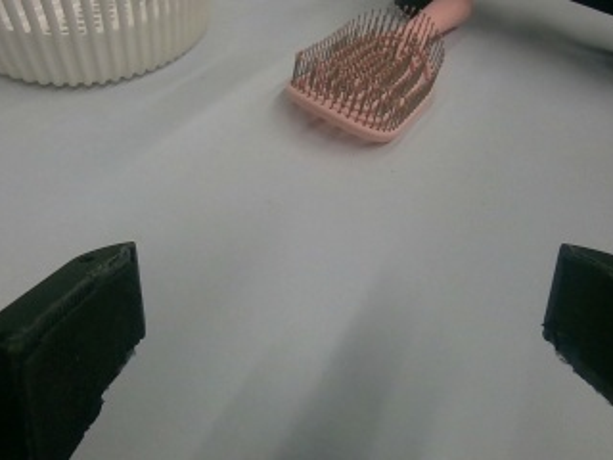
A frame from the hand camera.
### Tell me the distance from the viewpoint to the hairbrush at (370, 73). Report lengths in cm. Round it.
about 26 cm

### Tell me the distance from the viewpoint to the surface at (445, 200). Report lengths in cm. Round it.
about 22 cm

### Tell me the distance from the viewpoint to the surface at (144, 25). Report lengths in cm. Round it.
about 22 cm

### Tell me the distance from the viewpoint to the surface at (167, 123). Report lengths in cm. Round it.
about 22 cm

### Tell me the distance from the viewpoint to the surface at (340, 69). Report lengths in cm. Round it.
about 26 cm

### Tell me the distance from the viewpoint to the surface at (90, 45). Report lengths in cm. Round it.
about 21 cm

